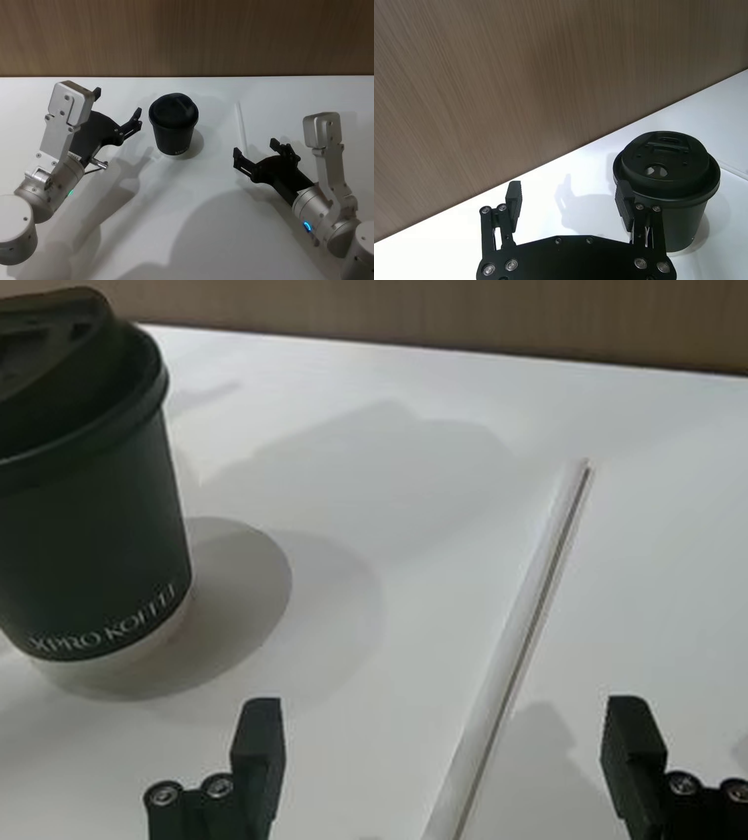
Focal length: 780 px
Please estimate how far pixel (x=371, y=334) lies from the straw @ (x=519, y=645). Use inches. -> 9.3 inches
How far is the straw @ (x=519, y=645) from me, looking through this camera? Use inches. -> 10.2 inches
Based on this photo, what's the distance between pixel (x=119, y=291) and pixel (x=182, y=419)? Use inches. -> 5.4 inches
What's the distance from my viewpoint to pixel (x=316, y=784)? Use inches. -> 9.0 inches
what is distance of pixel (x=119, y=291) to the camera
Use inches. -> 18.5 inches
